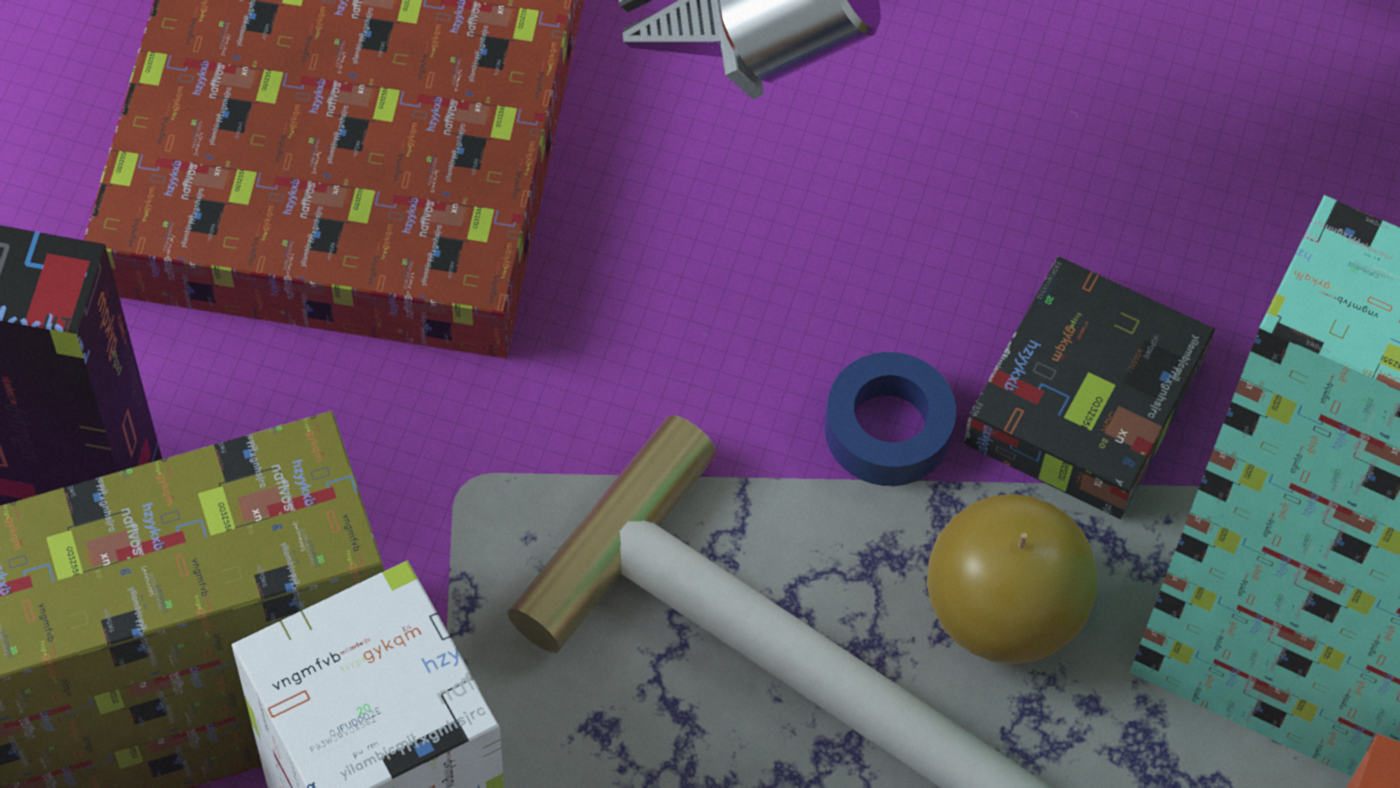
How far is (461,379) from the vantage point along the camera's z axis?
54.97 inches

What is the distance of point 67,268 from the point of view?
120.0cm

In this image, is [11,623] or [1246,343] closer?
[11,623]

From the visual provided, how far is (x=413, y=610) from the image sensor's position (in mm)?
1137

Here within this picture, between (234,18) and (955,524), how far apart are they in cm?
39.3

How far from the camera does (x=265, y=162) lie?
1.40 metres

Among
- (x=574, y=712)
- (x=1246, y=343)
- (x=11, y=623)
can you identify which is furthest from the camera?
(x=1246, y=343)

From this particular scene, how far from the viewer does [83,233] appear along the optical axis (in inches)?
56.07

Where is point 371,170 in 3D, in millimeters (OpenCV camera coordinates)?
(-141, -96, 1394)

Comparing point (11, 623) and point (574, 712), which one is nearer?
point (11, 623)

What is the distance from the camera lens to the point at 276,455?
47.34 inches

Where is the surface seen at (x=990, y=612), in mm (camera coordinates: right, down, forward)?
(116, 87, 1295)

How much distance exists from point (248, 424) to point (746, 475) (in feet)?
0.70

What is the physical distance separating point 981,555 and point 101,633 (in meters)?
0.35

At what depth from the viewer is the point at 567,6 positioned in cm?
143.6

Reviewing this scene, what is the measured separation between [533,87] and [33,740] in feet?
1.23

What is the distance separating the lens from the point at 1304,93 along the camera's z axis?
1476 mm

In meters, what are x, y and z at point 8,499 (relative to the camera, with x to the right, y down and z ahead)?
(-0.283, 0.043, 1.335)

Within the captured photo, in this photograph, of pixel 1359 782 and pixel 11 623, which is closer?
pixel 11 623

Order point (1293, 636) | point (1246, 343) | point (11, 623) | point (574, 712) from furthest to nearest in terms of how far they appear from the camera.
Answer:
point (1246, 343) > point (574, 712) > point (1293, 636) > point (11, 623)

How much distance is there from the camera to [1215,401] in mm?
1402

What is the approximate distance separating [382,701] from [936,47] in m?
0.50

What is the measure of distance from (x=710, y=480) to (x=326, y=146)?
0.22m
